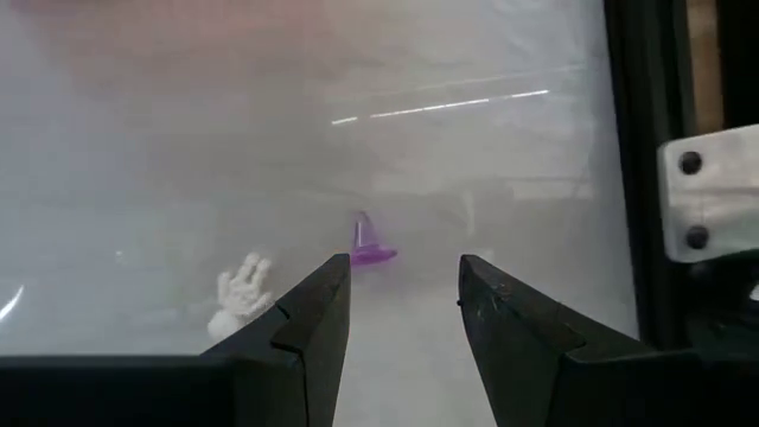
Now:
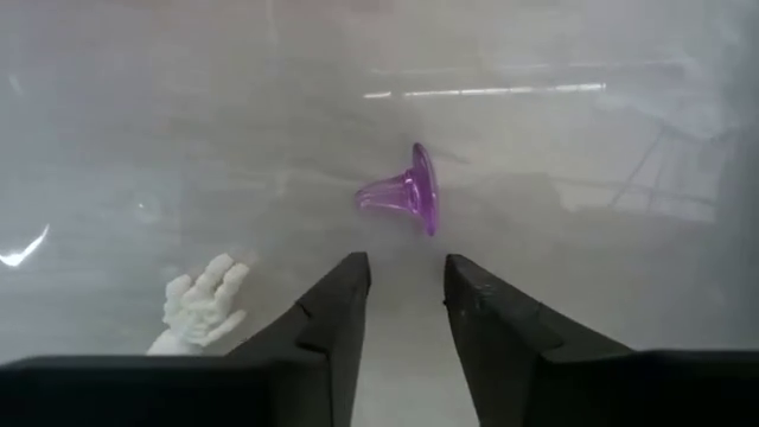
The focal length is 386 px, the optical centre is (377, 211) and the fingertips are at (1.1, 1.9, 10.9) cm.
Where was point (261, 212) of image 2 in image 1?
[276, 221]
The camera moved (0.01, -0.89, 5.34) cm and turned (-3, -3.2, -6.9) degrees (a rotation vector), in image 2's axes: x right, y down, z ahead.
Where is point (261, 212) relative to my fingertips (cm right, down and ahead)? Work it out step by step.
In image 1: (276, 221)
Lens distortion: small
Corrected for the turn = (276, 221) rotated by (3, 3.2, 6.9) degrees = (299, 190)
Disparity in x = 299 - 261 = 38 px
Pixels from centre = 299 - 377 = -78 px
Depth = (focal length * move right - pixels from centre * move ahead) / disparity = (386 * 0.01 - (-78) * 5.34) / 38 = (3.86 - (-416.52)) / 38 = 420.38 / 38 = 11.1 cm
Right of the camera = (x - centre x) * depth / focal length = (261 - 377) * 11.1 / 386 = -3.3 cm
Down from the camera = (y - centre y) * depth / focal length = (212 - 211) * 11.1 / 386 = 0.0 cm
Offset = (right, down, depth) - fingertips = (-3.3, 0.0, 11.1) - (1.1, 1.9, 10.9) = (-4.4, -1.9, 0.2) cm
If I closed now, would that point be between the fingertips? maybe
